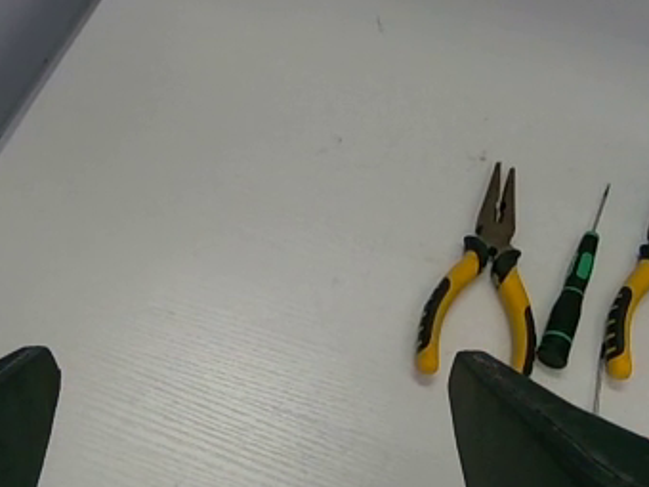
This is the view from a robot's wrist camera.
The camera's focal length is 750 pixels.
The lateral shift required before the jaws line up with the screwdriver at pixel <569, 302> is 6.8 inches right.
The along-axis distance from the fingertips to the screwdriver at pixel <569, 302> works out to 7.2 inches.
